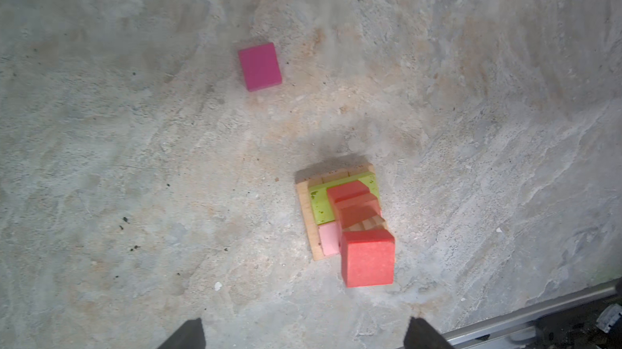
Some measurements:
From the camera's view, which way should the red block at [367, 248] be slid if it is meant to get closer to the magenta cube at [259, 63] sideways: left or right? left
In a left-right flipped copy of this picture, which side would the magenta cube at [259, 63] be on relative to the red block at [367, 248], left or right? right
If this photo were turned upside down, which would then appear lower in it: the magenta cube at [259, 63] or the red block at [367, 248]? the magenta cube
